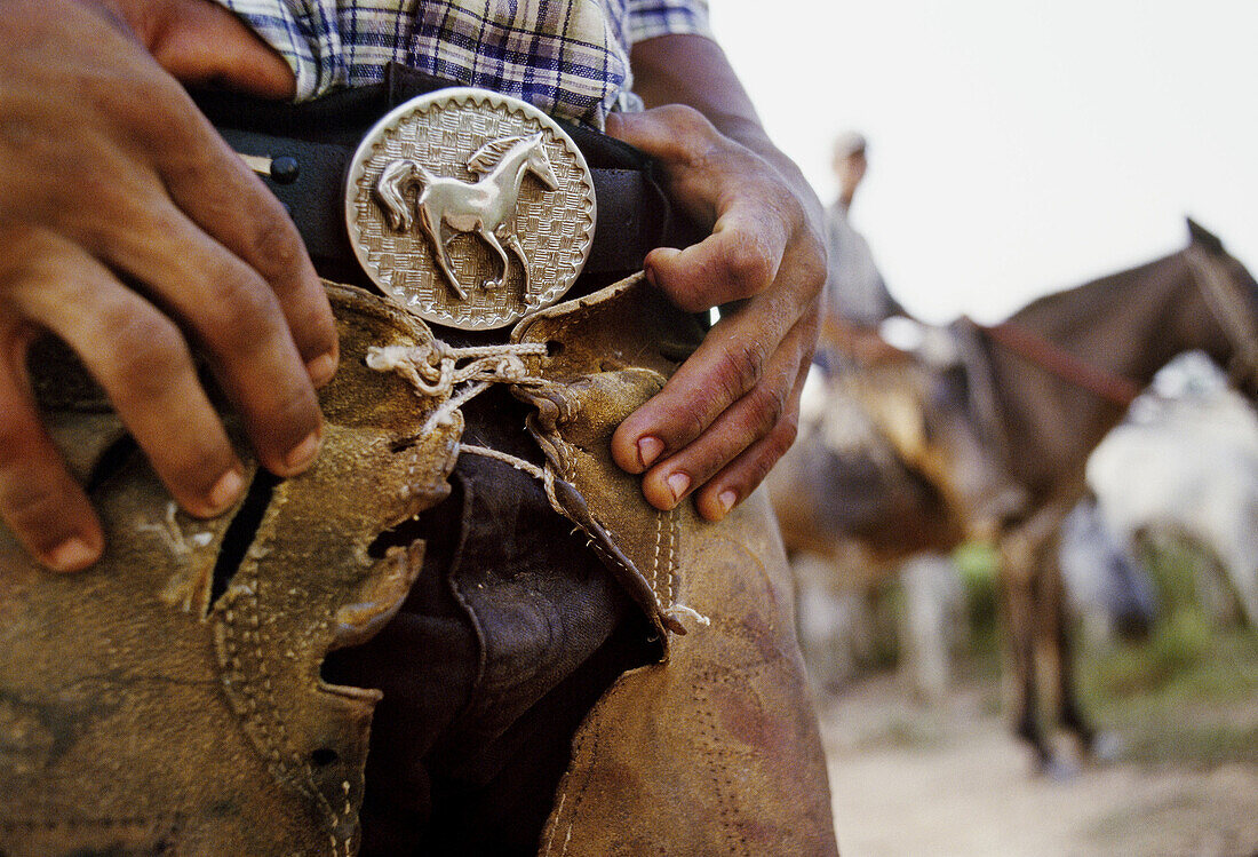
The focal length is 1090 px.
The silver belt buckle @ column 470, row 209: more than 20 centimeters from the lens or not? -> Yes
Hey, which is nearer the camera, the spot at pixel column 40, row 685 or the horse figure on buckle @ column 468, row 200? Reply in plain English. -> The spot at pixel column 40, row 685 is nearer the lens.
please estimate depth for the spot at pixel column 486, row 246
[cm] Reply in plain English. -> Around 37.6 centimeters.
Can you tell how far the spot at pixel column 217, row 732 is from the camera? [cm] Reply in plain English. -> It's about 31.3 centimeters away.
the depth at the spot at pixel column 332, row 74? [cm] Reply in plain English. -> Maybe 37.1 centimeters.
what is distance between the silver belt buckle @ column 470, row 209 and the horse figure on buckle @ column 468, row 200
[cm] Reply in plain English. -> I get 0.3 centimeters.
